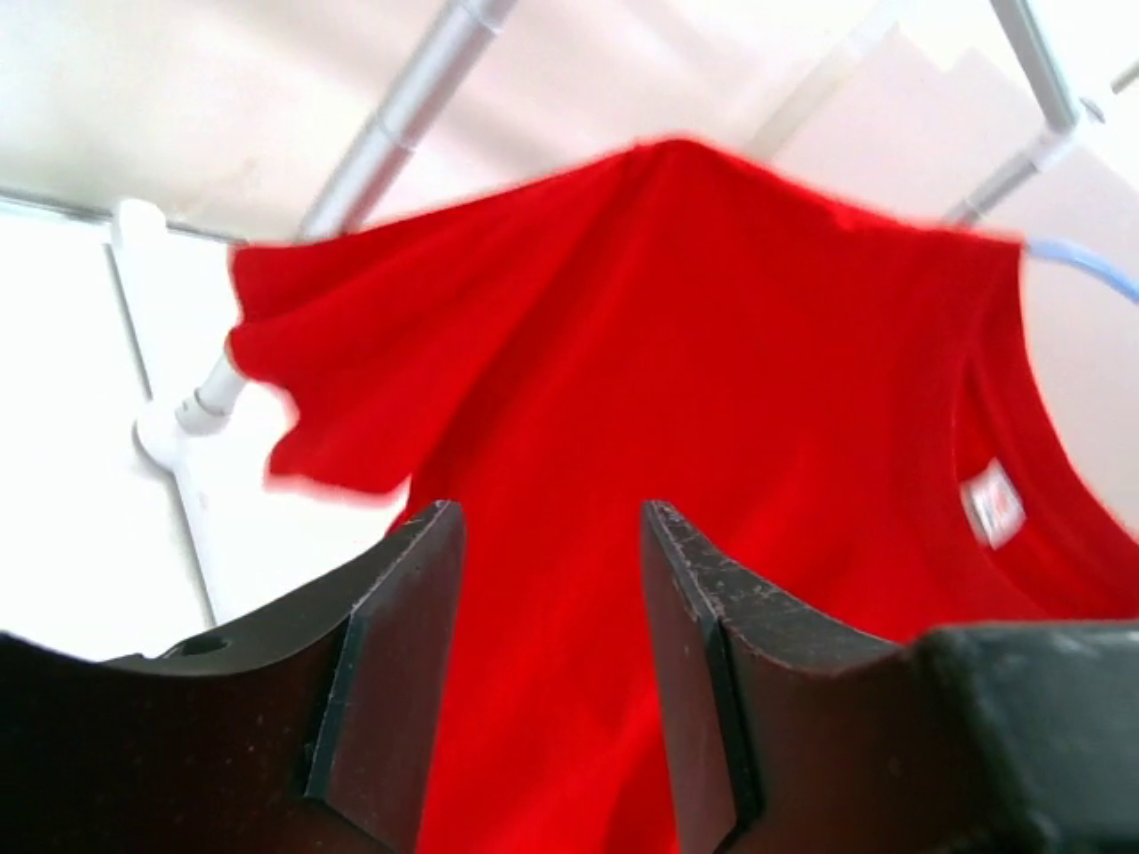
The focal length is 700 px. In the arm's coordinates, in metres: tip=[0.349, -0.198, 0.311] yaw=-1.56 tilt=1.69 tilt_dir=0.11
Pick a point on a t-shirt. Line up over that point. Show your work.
T-shirt: pixel (682, 328)
Where the gripper would land: below the image
Error right in the image ~ 0.091 m
Error up in the image ~ 0.181 m
Image right, in the arm's axes = (cos(yaw), sin(yaw)) = (cos(-1.56), sin(-1.56)) = (0.011, -1.000)
Image up, in the arm's axes = (-sin(yaw), cos(yaw)) = (1.000, 0.011)
Move = error right * image right + error up * image up = 0.091 * (0.011, -1.000) + 0.181 * (1.000, 0.011) = (0.182, -0.089) m
New position = tip + move = (0.349, -0.198) + (0.182, -0.089) = (0.531, -0.287) m
Distance to move = sqrt(0.182**2 + (-0.089)**2) = 0.203 m
Lined up to begin with (within 0.02 m)? 0.203 >= 0.02, so no
